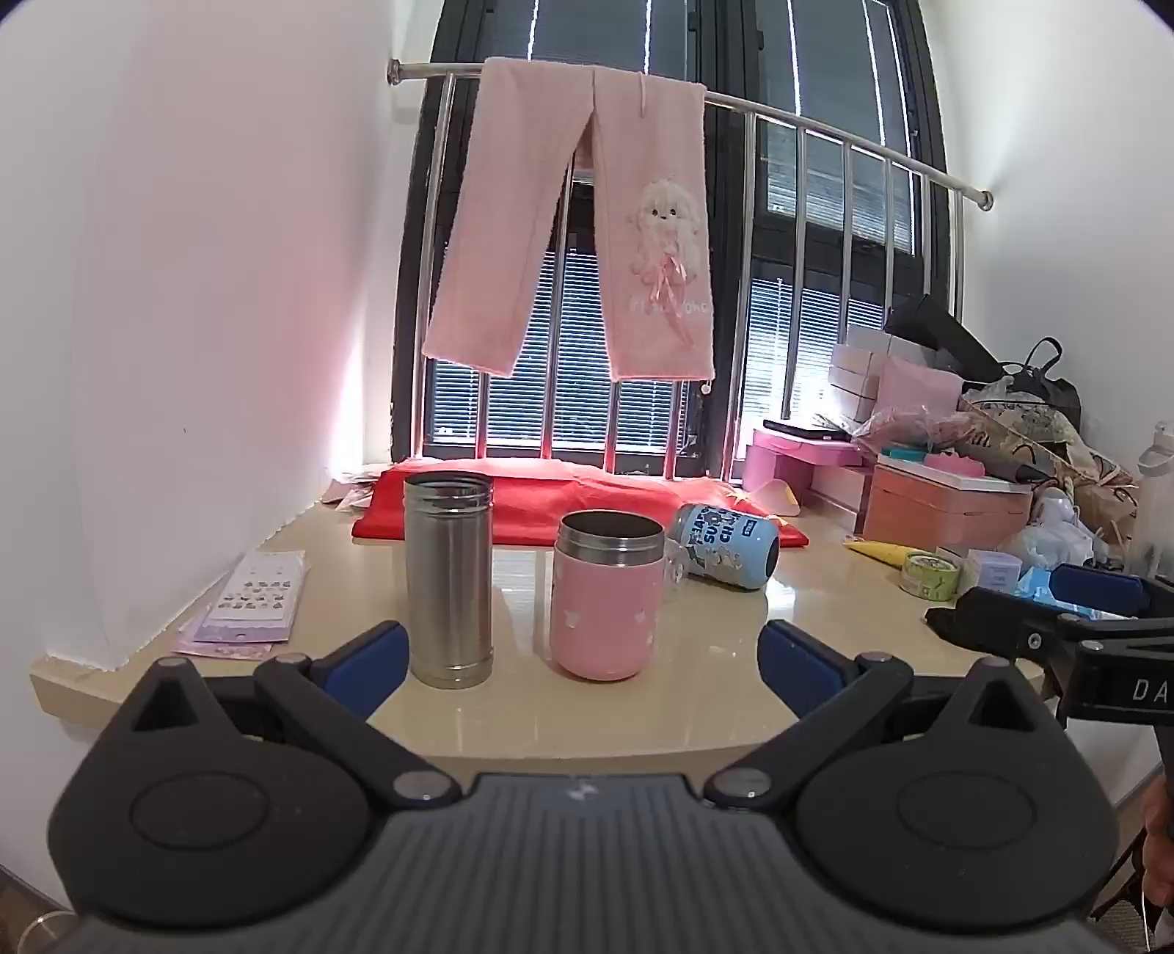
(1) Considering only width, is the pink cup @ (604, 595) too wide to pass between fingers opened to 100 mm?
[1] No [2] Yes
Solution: [1]
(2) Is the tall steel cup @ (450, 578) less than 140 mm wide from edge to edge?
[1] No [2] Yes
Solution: [2]
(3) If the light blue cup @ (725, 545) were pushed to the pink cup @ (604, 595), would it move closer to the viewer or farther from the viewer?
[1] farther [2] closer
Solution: [2]
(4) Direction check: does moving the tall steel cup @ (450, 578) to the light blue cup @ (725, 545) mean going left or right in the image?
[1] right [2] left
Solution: [1]
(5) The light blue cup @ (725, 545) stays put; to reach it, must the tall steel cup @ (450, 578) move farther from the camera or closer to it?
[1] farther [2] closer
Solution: [1]
